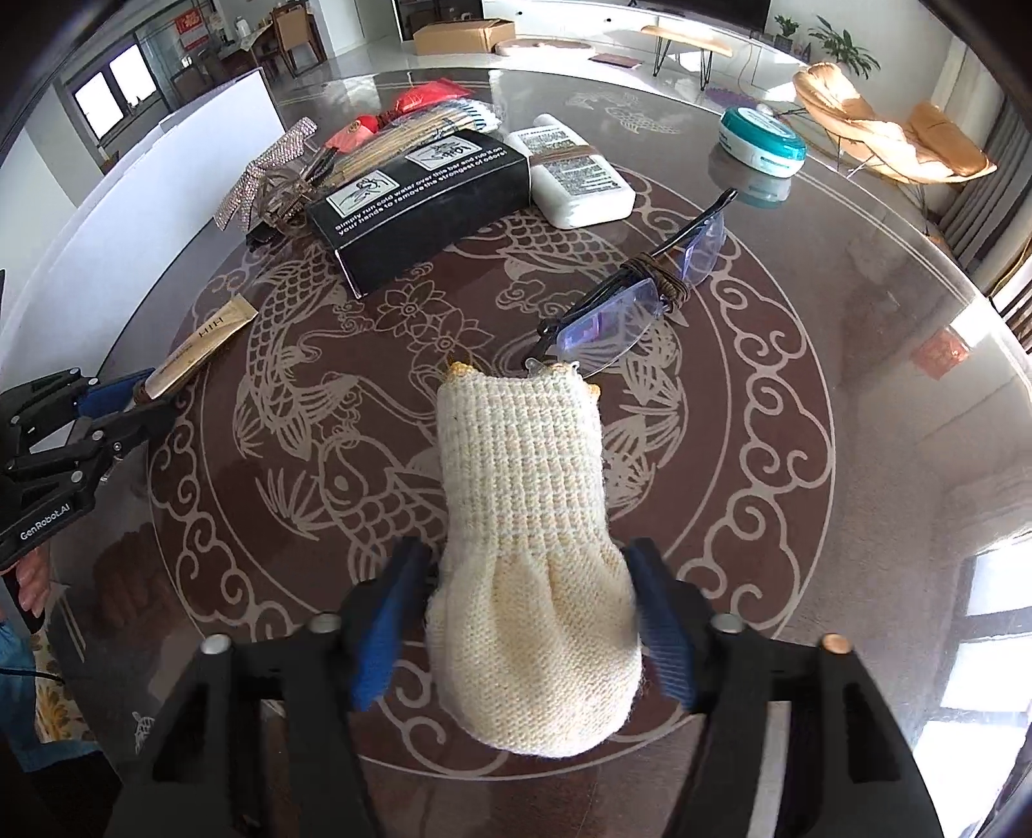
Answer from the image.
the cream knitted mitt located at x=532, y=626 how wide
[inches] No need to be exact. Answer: ~2 inches.
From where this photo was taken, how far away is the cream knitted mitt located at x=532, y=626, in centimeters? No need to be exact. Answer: ~8 centimeters.
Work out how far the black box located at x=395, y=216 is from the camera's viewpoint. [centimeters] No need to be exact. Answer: ~15 centimeters.
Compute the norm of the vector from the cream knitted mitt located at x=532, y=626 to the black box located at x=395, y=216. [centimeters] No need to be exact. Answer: ~16 centimeters.
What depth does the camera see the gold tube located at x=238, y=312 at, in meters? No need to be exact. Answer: ~0.17 meters.
